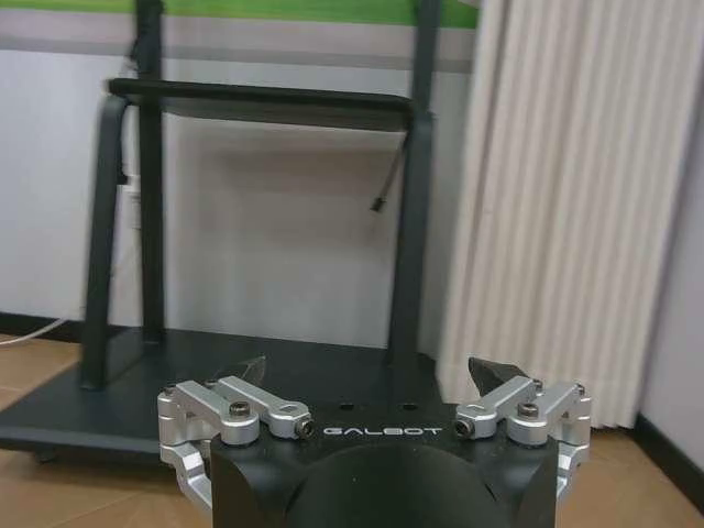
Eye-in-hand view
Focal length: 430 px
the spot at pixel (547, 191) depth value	75.9 cm
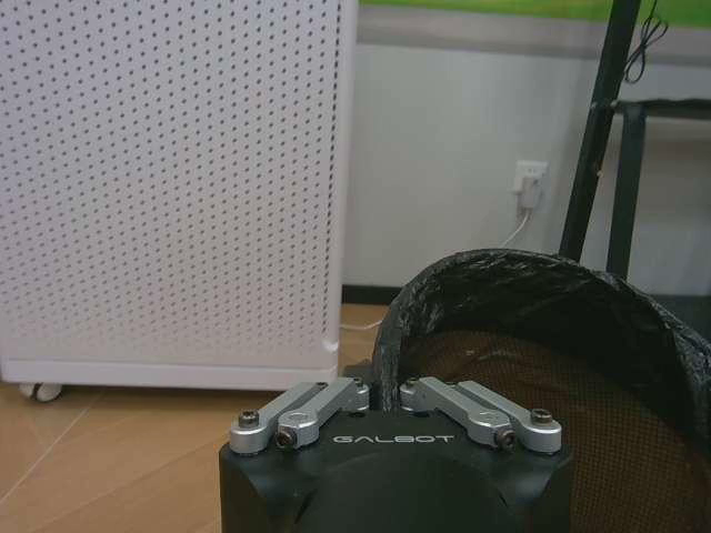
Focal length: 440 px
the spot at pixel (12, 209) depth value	63.0 cm
